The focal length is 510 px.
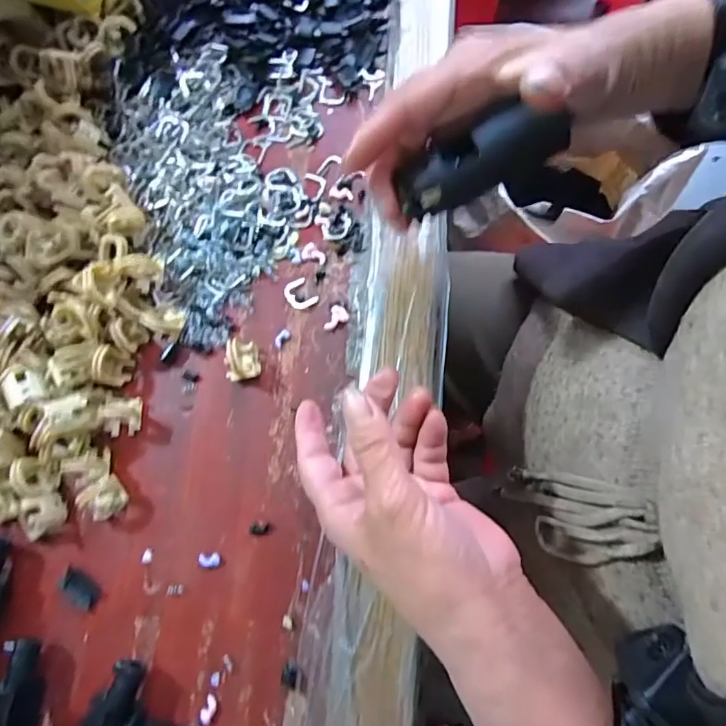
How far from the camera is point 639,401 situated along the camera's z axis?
0.257 meters

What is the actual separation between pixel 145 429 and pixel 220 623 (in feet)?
0.395

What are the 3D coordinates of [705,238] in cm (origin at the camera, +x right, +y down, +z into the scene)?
(11.6, -4.2, 17.3)

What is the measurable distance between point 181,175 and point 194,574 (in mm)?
252

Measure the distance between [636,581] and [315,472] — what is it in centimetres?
15.9

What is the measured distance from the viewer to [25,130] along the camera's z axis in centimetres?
35.4

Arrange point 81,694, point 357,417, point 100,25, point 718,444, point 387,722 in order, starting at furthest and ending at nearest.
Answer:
point 100,25
point 81,694
point 387,722
point 357,417
point 718,444

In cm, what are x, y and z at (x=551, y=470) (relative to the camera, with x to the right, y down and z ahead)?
(10.7, 6.1, 29.1)

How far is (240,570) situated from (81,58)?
351 mm

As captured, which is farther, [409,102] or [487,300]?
[487,300]

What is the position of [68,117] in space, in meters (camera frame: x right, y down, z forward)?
(-0.202, -0.169, 0.351)

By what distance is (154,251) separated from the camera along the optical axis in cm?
33.2

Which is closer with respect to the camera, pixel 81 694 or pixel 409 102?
pixel 409 102

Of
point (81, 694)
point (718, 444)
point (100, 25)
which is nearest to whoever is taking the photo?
point (718, 444)

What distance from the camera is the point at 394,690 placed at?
0.850ft

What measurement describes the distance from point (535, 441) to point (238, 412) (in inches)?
7.17

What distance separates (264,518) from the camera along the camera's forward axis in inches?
11.56

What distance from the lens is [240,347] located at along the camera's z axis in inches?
12.50

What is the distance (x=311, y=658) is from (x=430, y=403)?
0.504 feet

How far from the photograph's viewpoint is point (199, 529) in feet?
0.968

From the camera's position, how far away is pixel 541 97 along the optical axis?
0.570 ft

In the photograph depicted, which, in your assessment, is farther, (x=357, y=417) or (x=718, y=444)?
(x=357, y=417)

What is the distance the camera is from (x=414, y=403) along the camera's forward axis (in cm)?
24.3
